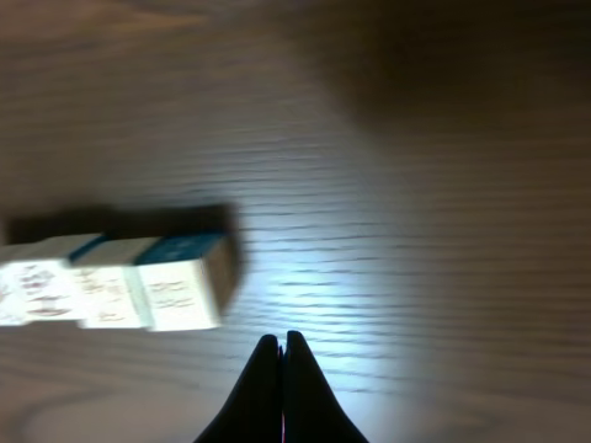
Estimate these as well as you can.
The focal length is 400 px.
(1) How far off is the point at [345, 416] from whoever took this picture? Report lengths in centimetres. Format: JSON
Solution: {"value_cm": 6.0}
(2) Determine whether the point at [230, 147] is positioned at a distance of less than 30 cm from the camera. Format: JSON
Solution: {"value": true}
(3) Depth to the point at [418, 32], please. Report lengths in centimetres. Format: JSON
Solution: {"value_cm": 13.8}
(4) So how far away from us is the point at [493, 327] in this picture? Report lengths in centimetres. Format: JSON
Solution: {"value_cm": 16.9}
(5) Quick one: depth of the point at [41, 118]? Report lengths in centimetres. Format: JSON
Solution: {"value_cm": 17.0}
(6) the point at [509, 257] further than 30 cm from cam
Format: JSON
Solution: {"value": false}
